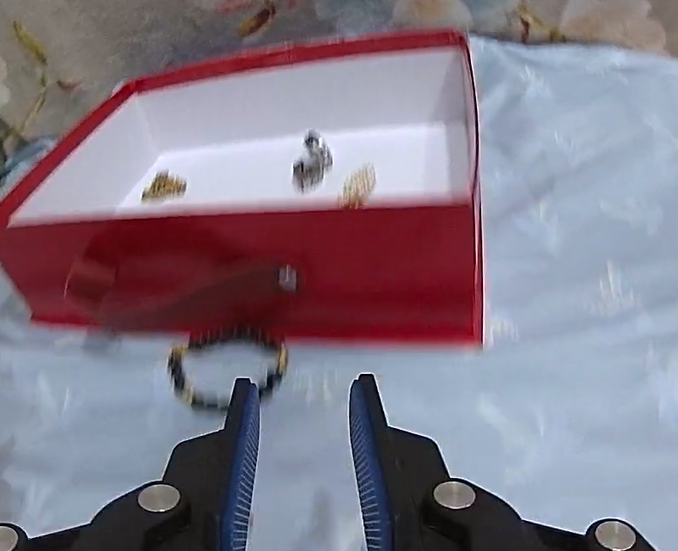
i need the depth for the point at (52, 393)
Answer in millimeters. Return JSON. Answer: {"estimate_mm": 292}
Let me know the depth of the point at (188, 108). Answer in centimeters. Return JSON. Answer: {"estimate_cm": 48.8}
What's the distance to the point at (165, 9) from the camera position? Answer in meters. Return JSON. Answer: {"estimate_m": 0.523}
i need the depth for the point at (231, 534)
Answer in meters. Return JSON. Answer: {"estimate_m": 0.073}
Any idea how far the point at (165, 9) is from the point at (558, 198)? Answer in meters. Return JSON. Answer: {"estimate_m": 0.456}
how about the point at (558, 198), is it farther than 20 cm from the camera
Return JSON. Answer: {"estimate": true}
